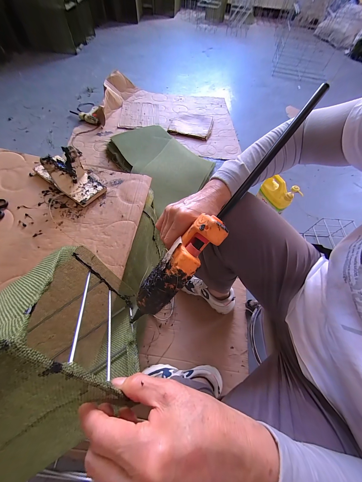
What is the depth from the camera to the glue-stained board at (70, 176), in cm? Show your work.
Edge pixels: (47, 155), (101, 195)
True size parallel to the image plane ≈ 17.2 cm
Size in pixels = √((101 - 47)² + (195 - 155)²) = 67 px
Focal length ≈ 180 px
Distance = focal length · true size / size in pixels = 180 · 17.2 / 67 = 46.2 cm
